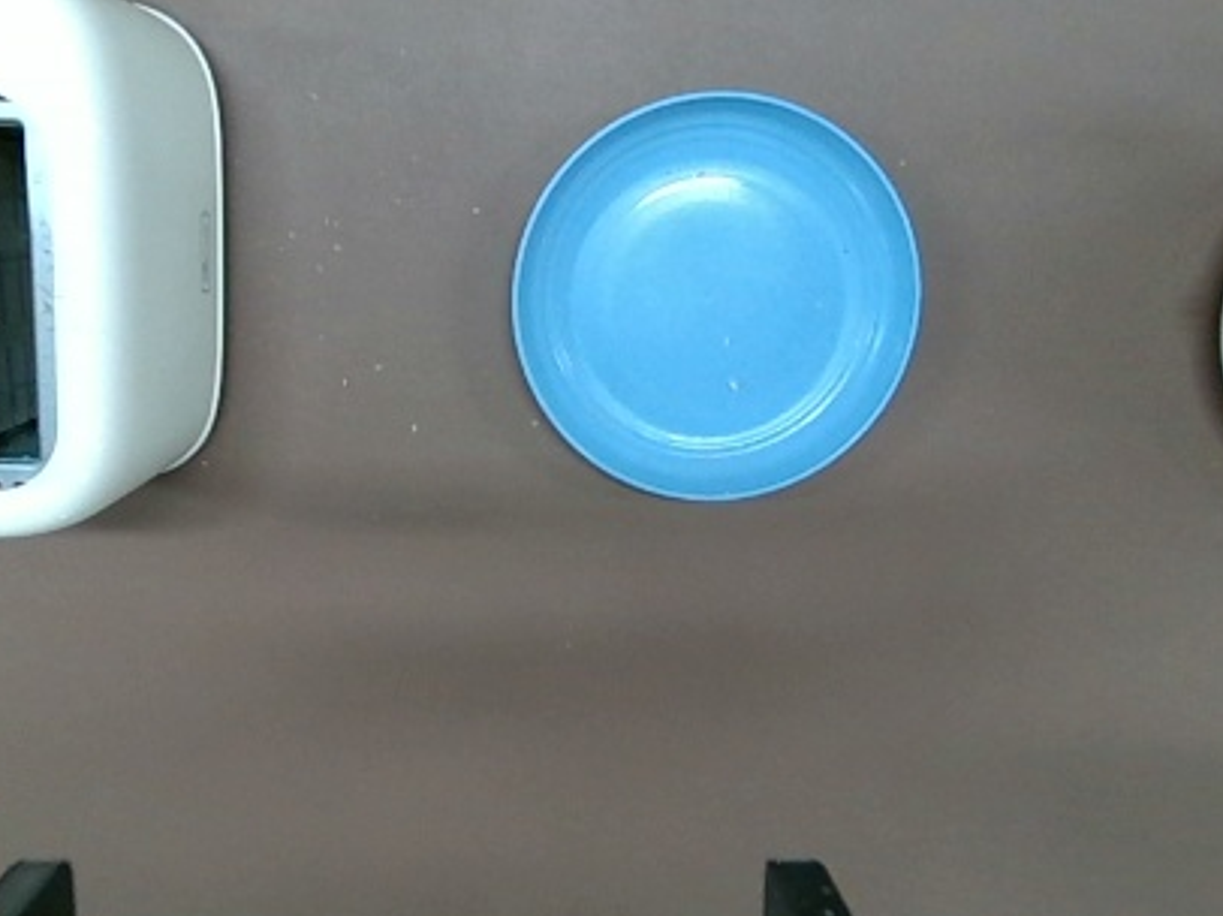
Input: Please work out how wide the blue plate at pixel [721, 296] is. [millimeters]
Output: ~198 mm
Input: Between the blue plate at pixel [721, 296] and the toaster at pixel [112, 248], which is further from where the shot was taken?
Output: the blue plate
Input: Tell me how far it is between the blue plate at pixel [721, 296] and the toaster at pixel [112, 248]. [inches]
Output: ~11.6 in
